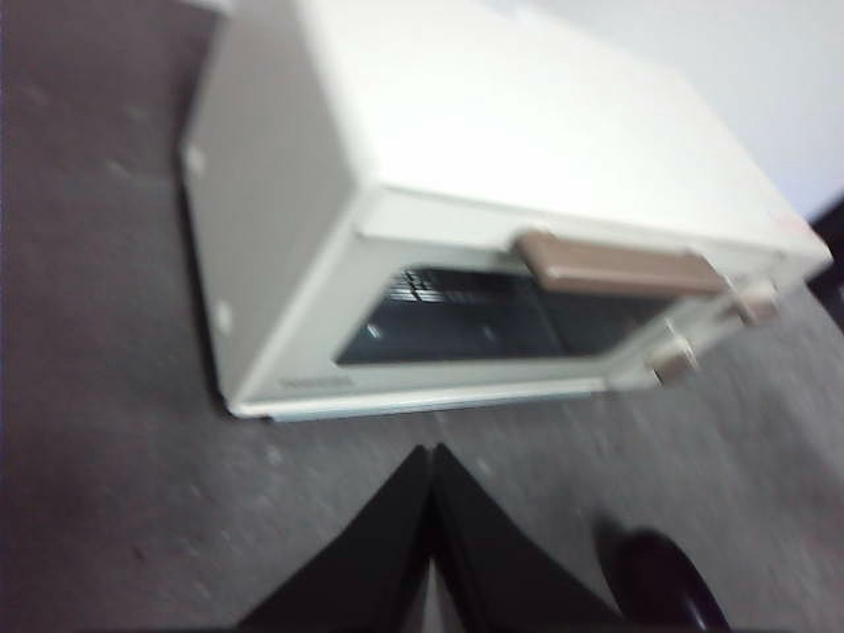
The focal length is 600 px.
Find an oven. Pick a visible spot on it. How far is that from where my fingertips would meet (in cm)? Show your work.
Where the fingertips would meet: at (436, 461), depth ≈ 12.3 cm
Oven: at (435, 198), depth ≈ 22.4 cm
Forward = object depth - fingertip depth = 22.4 - 12.3 = 10.1 cm
Right of the fingertips ≈ 0.0 cm
Down from the fingertips ≈ -7.4 cm
Total distance = √(forward² + right² + down²) = √(10.1² + 0.0² + (-7.4)²) = 12.5 cm
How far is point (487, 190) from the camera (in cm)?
23.7
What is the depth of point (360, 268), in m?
0.249
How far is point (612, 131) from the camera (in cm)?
34.5
